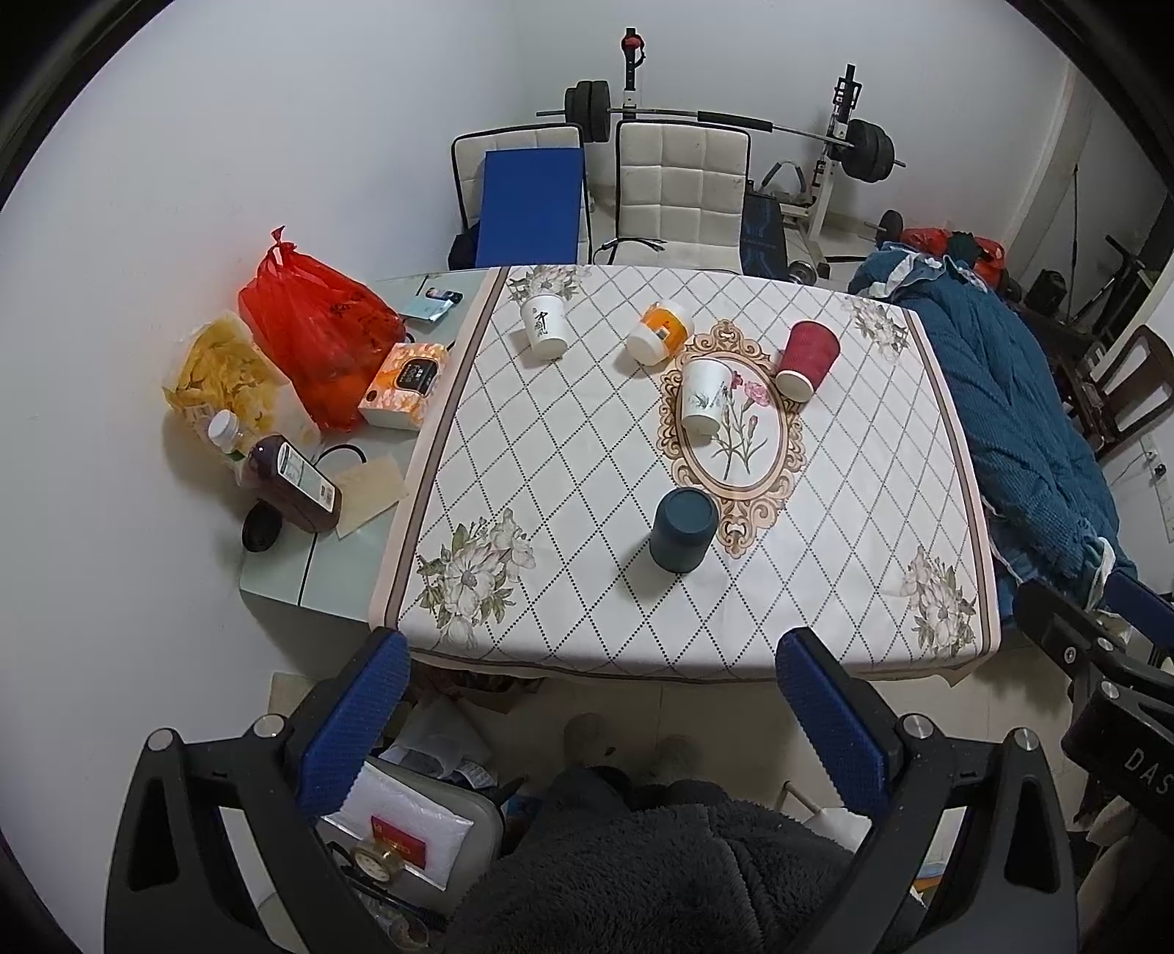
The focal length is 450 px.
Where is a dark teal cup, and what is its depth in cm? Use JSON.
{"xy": [683, 530], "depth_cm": 44.1}
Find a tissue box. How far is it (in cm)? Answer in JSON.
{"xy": [404, 386], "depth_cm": 61.6}
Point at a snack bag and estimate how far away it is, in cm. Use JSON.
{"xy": [221, 371], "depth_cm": 41.8}
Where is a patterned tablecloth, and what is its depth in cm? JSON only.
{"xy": [588, 470], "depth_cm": 59.7}
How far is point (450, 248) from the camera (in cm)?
121.2
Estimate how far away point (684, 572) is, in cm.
52.8
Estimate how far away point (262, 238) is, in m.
0.497
